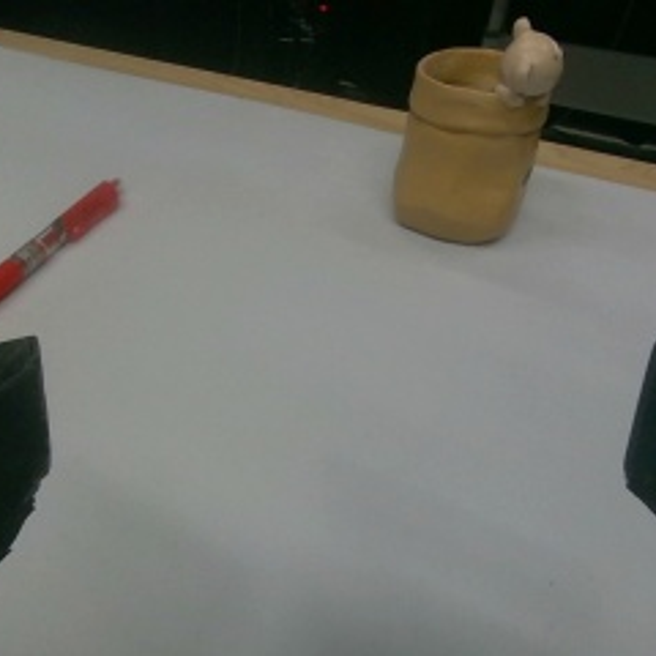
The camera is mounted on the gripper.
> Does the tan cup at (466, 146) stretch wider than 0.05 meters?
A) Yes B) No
A) Yes
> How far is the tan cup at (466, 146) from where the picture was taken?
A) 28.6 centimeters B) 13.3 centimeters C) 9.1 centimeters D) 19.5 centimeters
A) 28.6 centimeters
